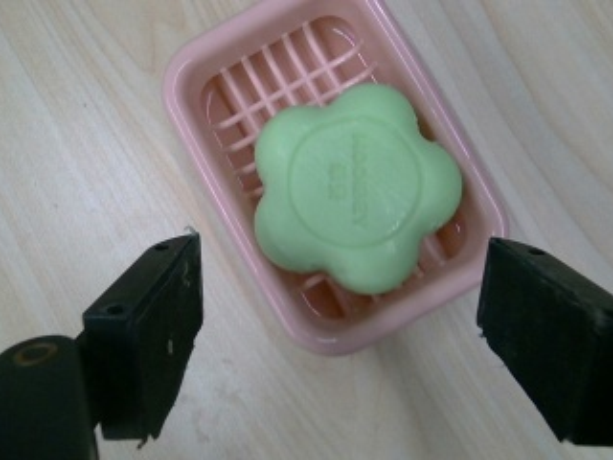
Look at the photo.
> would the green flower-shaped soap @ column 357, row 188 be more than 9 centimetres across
No
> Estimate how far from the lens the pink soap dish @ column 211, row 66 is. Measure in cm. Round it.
Approximately 15 centimetres
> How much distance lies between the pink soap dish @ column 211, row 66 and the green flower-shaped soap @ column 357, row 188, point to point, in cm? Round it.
Approximately 7 centimetres
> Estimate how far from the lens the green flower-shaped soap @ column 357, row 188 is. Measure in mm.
Approximately 119 millimetres
